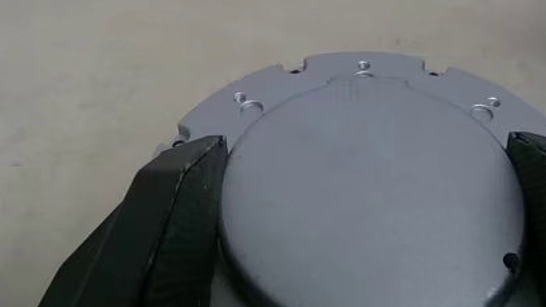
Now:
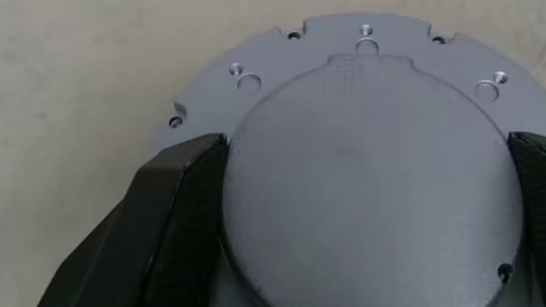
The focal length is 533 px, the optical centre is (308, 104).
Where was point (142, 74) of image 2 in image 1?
[129, 135]
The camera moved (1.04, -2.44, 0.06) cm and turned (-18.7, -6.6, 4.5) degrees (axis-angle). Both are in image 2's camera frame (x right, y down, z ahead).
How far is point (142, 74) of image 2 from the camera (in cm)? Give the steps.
Match in image 1: (129, 135)
Lens distortion: small
With the camera's turn undone = (129, 135) rotated by (18.7, 6.6, -4.5) degrees = (187, -29)
Parallax in y = -29 - 74 = -103 px
Pixels from centre = -29 - 104 = -133 px
Depth = (focal length * move down - pixels from centre * move ahead) / parallax = (533 * (-2.44) - (-133) * 0.06) / (-103) = (-1300.52 - (-7.98)) / (-103) = -1292.54 / (-103) = 12.5 cm
